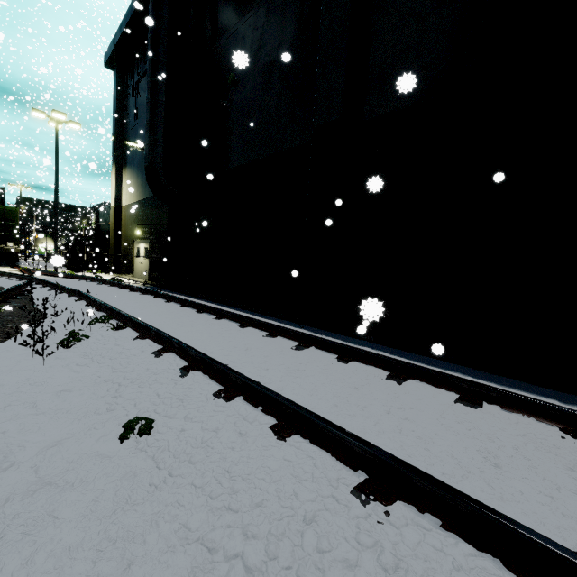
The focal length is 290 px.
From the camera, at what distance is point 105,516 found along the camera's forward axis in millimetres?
1644

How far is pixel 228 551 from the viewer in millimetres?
1470

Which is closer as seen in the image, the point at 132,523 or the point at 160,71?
the point at 132,523

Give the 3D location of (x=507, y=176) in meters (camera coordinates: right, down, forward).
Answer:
(3.72, -1.91, 4.91)

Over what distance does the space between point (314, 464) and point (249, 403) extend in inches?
39.2

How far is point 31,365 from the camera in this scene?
3.69 m

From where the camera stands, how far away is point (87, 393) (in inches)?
120

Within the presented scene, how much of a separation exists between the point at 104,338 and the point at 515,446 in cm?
559

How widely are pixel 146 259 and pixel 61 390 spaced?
16.2 metres

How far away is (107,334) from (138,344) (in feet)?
3.23

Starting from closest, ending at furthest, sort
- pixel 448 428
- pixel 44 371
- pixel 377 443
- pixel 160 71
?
pixel 377 443 → pixel 448 428 → pixel 44 371 → pixel 160 71

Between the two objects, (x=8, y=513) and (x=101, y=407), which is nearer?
(x=8, y=513)

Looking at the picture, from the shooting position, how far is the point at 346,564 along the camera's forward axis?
137cm

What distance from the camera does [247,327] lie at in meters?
6.15

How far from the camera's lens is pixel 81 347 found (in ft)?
14.8

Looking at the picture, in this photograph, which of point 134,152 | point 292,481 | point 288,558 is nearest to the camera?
point 288,558

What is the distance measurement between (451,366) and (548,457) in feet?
8.68

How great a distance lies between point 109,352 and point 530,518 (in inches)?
188

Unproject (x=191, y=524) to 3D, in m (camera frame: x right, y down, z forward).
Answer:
(-0.54, 1.31, 1.60)

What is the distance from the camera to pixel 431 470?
6.75 feet

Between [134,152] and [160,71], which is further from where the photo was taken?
[134,152]

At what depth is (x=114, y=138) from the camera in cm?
2083

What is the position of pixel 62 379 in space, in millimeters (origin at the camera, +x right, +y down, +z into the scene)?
(-2636, 1058, 3367)
